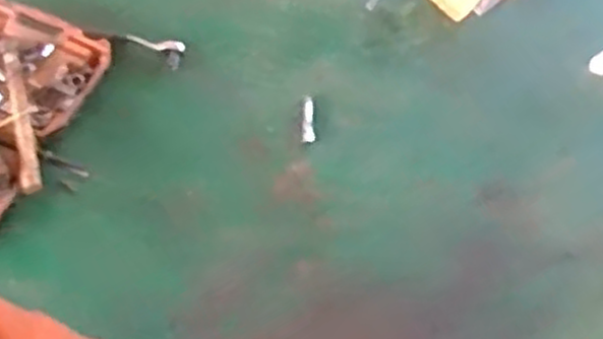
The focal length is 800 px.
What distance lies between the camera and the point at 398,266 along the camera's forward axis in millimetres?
1596

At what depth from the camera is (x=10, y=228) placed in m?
1.529

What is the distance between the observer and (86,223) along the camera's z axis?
154.8 cm

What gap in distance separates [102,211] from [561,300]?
891mm

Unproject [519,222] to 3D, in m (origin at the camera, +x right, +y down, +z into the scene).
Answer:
(0.425, 0.102, 1.653)

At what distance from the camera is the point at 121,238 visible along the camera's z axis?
1546mm

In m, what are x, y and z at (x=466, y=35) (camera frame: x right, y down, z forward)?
(0.380, -0.315, 1.897)

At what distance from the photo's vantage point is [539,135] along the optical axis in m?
1.744

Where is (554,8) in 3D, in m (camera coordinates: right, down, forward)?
(0.586, -0.378, 1.915)

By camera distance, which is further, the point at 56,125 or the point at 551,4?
the point at 551,4

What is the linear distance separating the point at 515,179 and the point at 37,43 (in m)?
1.037

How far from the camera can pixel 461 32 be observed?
1900 mm

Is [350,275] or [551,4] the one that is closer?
[350,275]

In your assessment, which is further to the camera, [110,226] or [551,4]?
[551,4]

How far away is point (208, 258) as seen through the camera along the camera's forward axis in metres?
1.560

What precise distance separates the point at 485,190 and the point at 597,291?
27.2 centimetres

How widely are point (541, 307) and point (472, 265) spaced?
14.2cm

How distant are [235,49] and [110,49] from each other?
280 millimetres

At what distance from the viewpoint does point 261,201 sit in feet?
5.352

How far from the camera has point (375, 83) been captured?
1.787 meters

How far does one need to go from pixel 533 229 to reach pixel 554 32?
508 millimetres
